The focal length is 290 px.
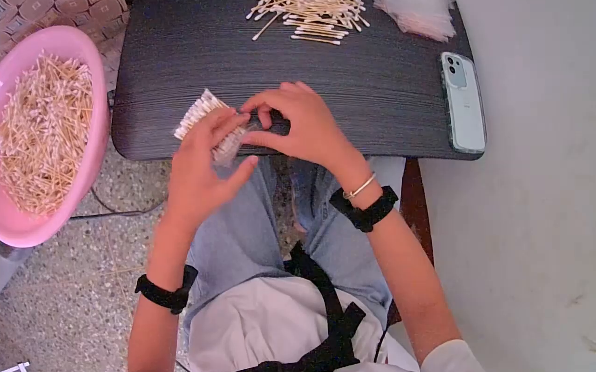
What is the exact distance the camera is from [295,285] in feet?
1.323

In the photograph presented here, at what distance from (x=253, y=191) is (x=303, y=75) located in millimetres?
180

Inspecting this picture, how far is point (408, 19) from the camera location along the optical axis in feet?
1.255

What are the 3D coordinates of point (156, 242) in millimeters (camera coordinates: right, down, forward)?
(-158, 62, 287)

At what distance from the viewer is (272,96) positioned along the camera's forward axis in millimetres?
316

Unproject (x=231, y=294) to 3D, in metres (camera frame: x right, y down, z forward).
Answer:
(-0.098, 0.161, 0.393)

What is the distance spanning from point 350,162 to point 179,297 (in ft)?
0.863

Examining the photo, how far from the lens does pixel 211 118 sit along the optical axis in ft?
0.965

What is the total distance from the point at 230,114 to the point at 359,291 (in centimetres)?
32.1

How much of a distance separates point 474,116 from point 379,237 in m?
0.265

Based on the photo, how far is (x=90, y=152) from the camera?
0.937 feet

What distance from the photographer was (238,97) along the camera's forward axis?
344 millimetres

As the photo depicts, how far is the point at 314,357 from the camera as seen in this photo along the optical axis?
326 millimetres

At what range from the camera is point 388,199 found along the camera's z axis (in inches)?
13.16

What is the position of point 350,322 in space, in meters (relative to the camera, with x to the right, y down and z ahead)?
(0.078, 0.196, 0.374)

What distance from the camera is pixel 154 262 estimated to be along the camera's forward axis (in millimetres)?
289

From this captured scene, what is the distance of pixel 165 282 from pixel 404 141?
35.7cm
